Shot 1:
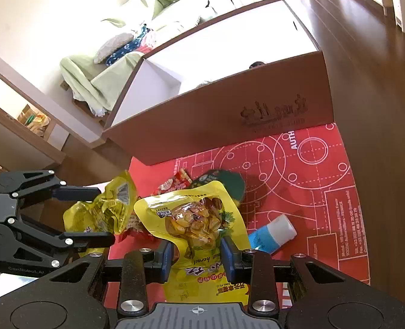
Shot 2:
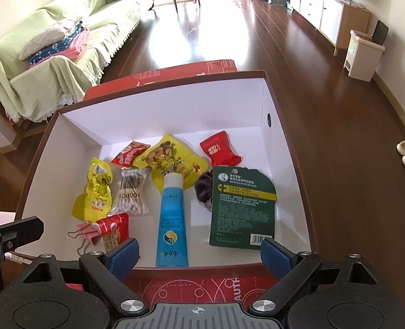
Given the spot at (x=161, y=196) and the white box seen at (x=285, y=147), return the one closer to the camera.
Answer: The white box seen at (x=285, y=147)
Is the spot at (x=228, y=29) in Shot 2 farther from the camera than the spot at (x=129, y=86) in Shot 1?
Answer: Yes
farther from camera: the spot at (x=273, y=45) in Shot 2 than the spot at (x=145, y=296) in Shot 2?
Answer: Yes
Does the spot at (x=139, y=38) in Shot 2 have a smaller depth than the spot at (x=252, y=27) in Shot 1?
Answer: No
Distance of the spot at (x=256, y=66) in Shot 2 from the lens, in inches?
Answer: 65.2 in
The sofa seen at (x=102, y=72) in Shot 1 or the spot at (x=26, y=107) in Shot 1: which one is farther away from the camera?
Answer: The spot at (x=26, y=107) in Shot 1
